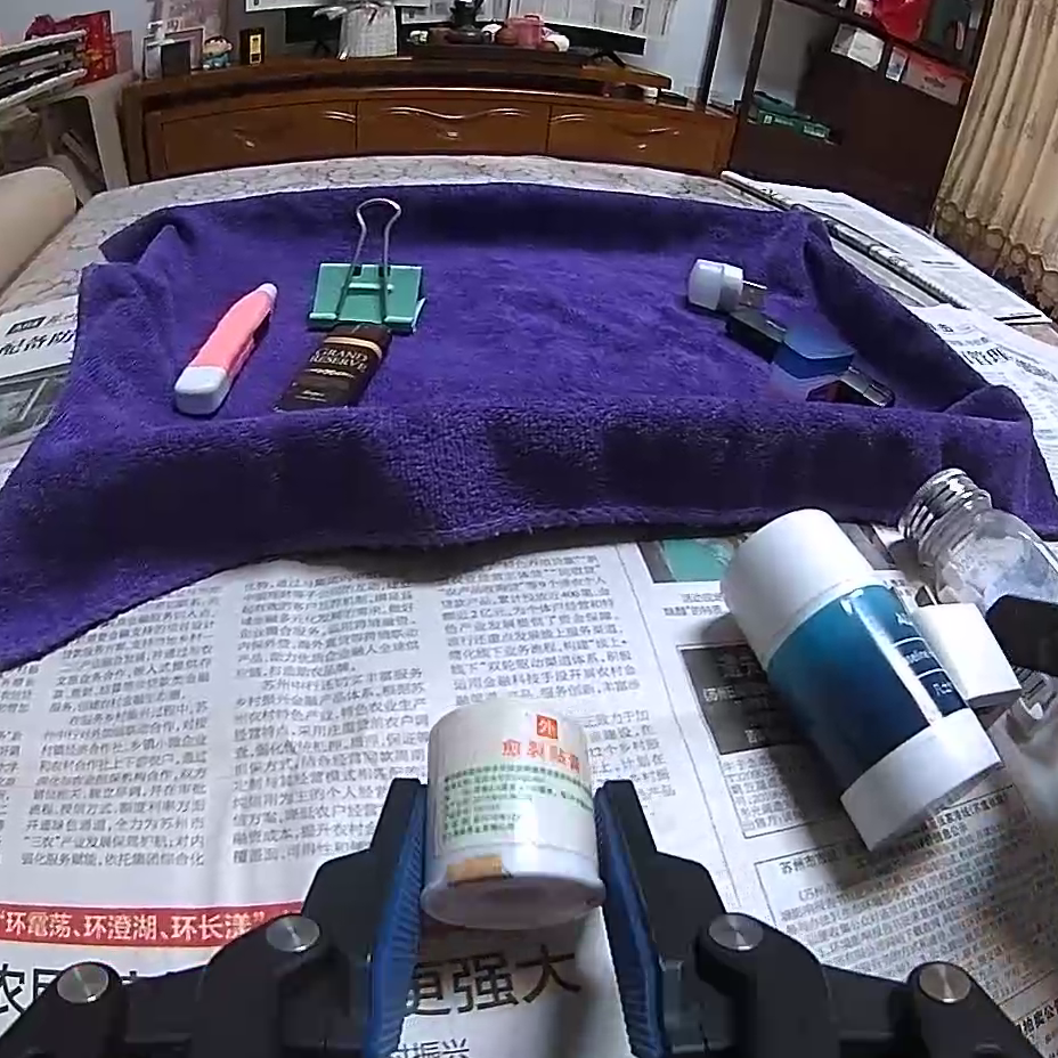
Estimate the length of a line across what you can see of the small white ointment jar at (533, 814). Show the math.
Physical size ≈ 2.5 cm
Edge pixels: (428, 814), (593, 814)
Size in the image = 593 - 428 = 165 px
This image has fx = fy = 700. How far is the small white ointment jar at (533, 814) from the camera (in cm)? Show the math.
Distance = focal length × physical size / size in the image = 700 × 2.5 / 165 = 10.6 cm
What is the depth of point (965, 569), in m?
0.175
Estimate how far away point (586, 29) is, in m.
1.551
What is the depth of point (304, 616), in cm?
16.7
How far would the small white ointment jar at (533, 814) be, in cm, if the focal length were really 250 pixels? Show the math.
Distance = focal length × physical size / size in the image = 250 × 2.5 / 165 = 3.8 cm
